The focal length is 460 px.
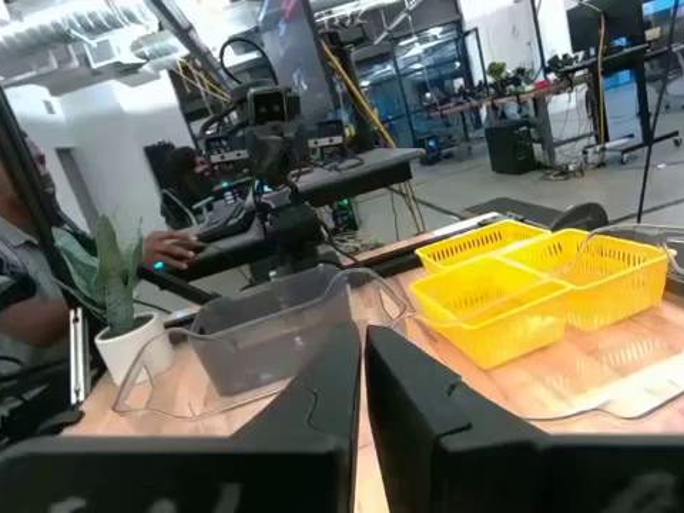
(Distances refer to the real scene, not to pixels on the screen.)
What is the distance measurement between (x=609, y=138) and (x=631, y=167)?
0.589 metres

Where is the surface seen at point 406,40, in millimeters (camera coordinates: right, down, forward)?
(625, -2099, 4506)

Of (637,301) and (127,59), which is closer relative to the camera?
(637,301)

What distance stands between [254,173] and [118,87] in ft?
14.289

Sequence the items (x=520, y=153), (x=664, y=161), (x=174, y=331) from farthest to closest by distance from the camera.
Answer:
(x=520, y=153) > (x=664, y=161) > (x=174, y=331)

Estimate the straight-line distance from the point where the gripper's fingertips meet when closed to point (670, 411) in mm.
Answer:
344

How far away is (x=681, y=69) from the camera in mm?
4000

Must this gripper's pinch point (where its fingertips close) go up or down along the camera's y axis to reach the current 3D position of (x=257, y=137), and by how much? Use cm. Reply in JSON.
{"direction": "up", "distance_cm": 16.2}

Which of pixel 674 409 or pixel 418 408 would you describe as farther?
pixel 674 409

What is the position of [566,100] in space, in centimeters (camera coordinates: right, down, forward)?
(189.5, -132.1, 396.9)

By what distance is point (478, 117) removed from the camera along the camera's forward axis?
4.766 m

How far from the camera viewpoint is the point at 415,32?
177.19 inches

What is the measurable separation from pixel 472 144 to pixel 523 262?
4.547m

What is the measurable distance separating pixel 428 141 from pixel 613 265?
14.530ft

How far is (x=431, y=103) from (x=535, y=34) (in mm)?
1062

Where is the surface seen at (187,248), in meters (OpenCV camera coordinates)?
(-0.346, -0.018, 1.016)

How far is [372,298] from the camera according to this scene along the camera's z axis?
0.696 metres

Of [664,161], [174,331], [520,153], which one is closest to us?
[174,331]

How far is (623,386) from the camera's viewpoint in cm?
38.0

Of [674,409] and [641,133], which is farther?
[641,133]

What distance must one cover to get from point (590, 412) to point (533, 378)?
0.062m

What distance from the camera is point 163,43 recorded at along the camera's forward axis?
4.149 meters

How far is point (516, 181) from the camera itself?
3.988 metres

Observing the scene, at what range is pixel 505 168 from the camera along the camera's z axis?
432.9cm

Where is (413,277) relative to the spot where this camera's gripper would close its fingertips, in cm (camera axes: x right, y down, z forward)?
(11.0, 1.4, 64.6)

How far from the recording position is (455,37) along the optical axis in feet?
14.905

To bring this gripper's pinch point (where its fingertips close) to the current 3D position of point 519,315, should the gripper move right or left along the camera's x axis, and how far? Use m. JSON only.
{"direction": "right", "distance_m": 0.162}
